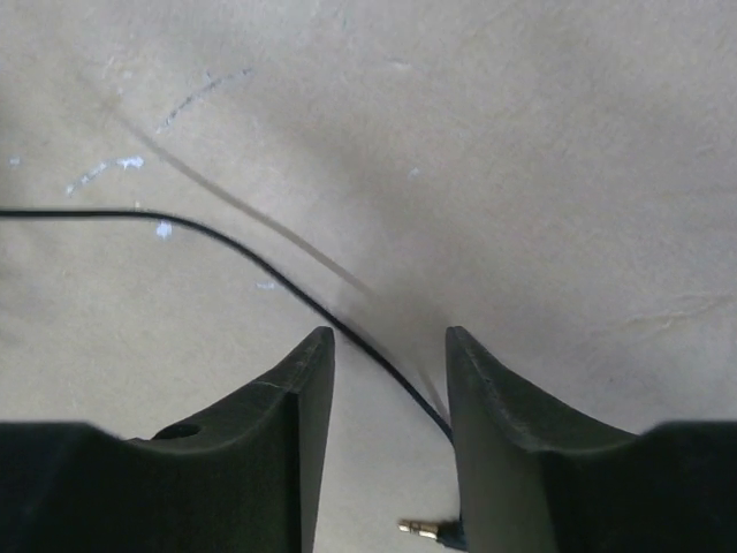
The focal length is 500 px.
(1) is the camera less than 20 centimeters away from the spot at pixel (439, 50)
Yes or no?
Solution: yes
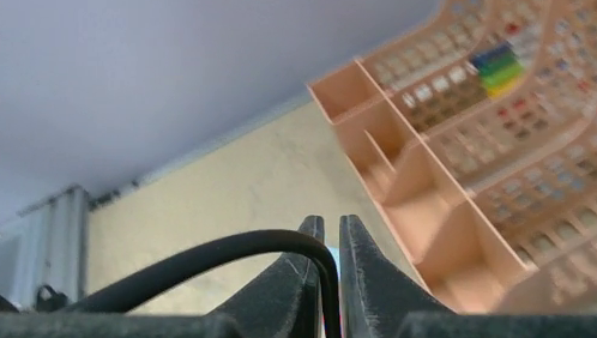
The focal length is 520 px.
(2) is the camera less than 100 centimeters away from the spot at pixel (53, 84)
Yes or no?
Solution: yes
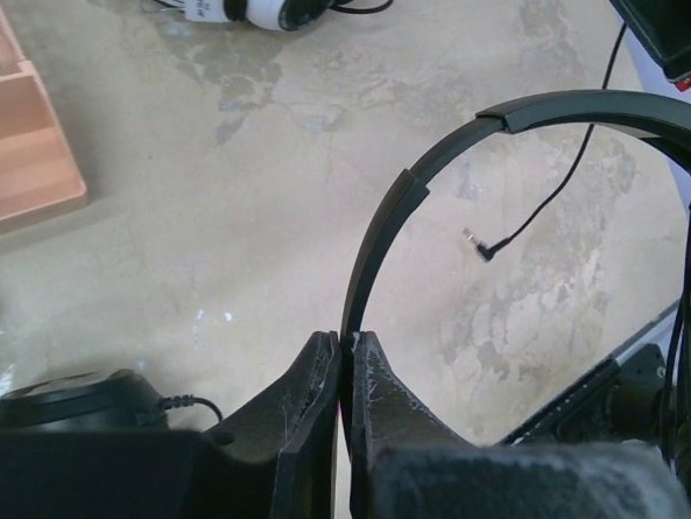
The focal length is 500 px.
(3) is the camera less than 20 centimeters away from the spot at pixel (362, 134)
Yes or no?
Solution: no
